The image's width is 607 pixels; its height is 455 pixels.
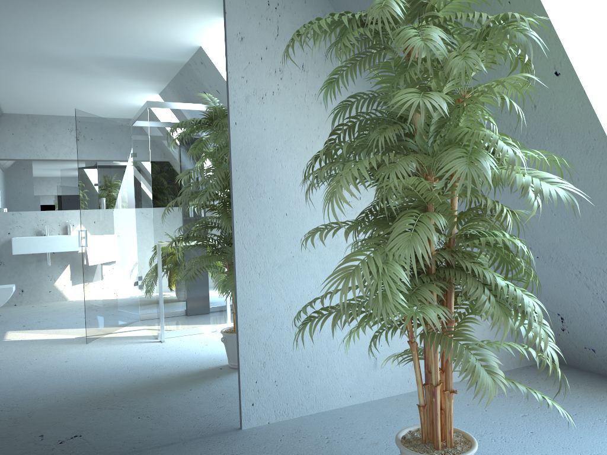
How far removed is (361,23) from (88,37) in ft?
4.20

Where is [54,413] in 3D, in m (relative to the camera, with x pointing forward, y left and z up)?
(2.29, 1.09, -0.81)

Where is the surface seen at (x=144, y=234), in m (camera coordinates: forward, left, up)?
(2.45, 0.74, -0.03)

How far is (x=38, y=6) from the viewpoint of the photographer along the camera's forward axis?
2.25 metres

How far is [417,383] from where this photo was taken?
1.86m

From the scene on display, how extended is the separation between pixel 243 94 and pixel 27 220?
3.79 ft

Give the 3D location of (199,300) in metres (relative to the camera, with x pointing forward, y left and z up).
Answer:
(2.57, 0.51, -0.36)

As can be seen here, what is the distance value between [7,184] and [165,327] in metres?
0.93

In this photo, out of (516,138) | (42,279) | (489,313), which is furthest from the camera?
(516,138)

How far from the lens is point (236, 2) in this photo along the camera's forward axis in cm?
261

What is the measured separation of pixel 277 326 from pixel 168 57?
1434 mm

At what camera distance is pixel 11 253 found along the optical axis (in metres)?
2.21

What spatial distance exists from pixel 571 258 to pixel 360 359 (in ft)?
4.12

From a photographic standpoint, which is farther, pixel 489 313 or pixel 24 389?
pixel 24 389

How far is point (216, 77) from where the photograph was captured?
2592 mm

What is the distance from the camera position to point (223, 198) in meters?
2.61

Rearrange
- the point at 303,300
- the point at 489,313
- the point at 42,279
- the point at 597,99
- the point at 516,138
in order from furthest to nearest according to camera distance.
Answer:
the point at 303,300
the point at 516,138
the point at 42,279
the point at 597,99
the point at 489,313

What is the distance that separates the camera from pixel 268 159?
2.70 metres

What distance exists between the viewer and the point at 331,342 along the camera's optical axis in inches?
113

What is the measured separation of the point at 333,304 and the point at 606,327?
1.55m

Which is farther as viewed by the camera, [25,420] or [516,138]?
[516,138]

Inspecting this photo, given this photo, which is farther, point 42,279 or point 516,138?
point 516,138

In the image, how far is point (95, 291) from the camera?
7.74 feet
